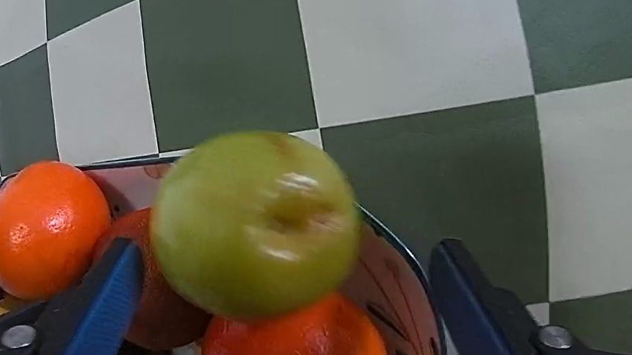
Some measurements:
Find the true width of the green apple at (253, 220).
Something like 5.1 centimeters.
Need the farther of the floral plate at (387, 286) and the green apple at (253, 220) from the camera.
Looks like the floral plate.
